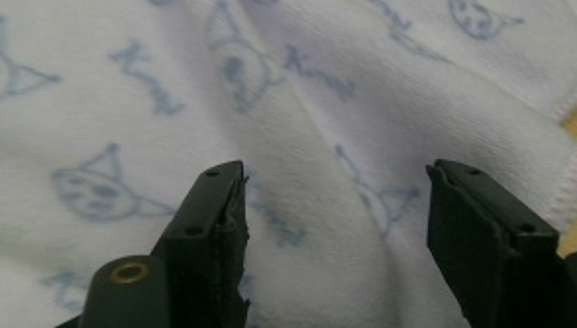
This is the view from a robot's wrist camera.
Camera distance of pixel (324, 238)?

Approx. 11 cm

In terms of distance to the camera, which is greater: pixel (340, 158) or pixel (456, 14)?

Pixel (456, 14)

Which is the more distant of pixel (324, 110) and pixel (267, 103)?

Pixel (324, 110)

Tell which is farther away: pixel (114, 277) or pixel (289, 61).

Pixel (289, 61)

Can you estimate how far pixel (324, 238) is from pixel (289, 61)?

Approx. 6 cm

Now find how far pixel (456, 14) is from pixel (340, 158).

Approx. 8 cm

